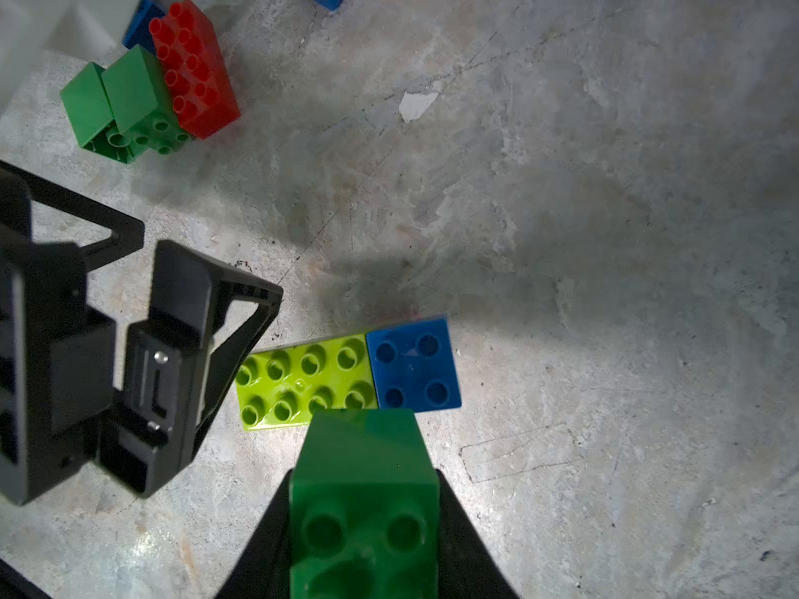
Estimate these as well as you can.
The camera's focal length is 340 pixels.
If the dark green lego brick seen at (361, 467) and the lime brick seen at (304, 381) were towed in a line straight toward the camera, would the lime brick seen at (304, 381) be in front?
no
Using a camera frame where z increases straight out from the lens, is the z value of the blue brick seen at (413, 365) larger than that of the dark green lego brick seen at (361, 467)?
yes
